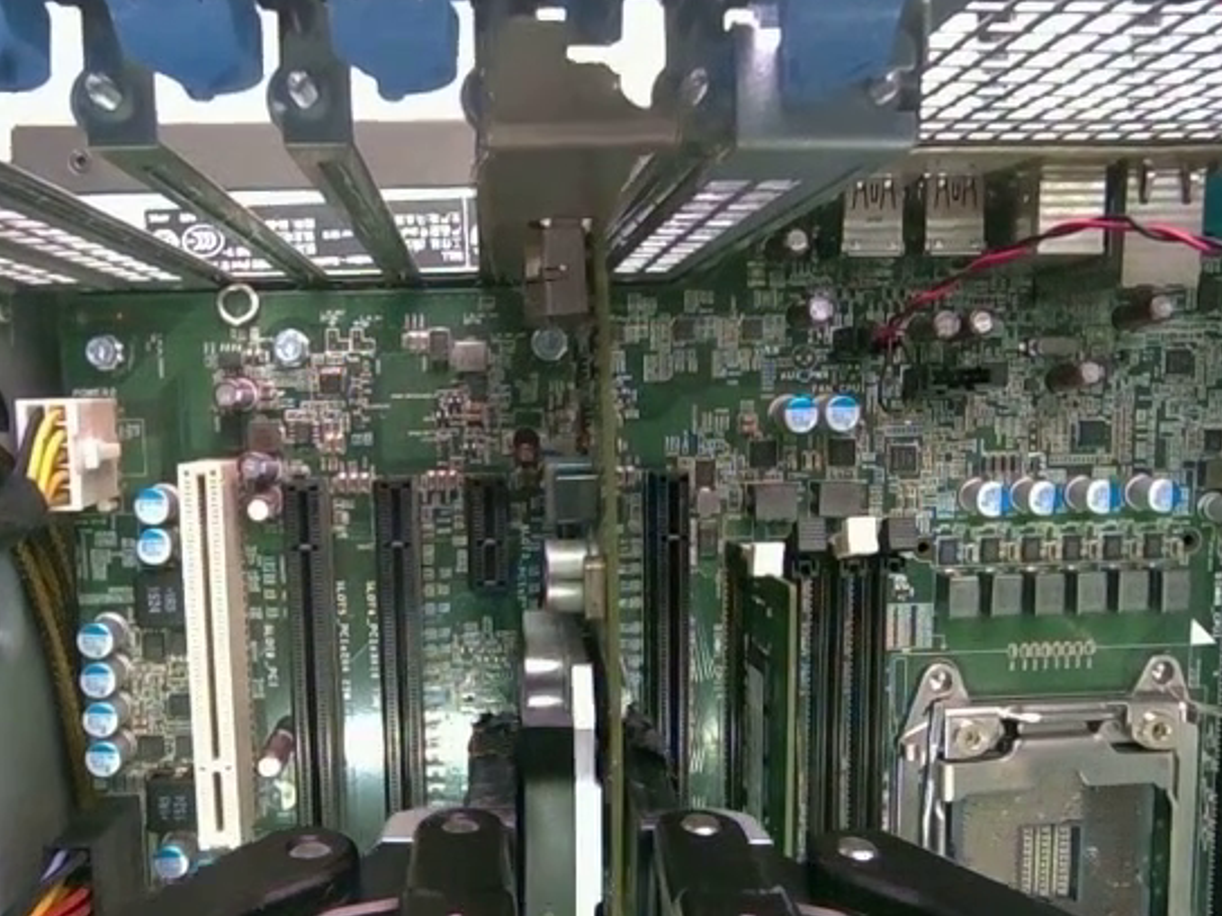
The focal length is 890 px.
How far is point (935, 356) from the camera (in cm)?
20.5
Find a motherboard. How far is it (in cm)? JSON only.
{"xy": [433, 494], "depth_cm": 20.5}
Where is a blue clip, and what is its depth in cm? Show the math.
Location: (388, 10)
Edges: (332, 18), (453, 7)
Apparent size = sqrt((453 - 332)^2 + (18 - 7)^2) = 121 px
True size: about 1.1 cm
Distance from the camera = focal length * true size / apparent size = 890 * 1.1 / 121 = 8.1 cm
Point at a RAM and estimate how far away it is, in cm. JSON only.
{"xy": [766, 676], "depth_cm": 18.8}
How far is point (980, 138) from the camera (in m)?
0.164
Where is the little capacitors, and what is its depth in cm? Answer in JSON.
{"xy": [104, 685], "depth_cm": 19.7}
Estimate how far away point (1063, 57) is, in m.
0.124
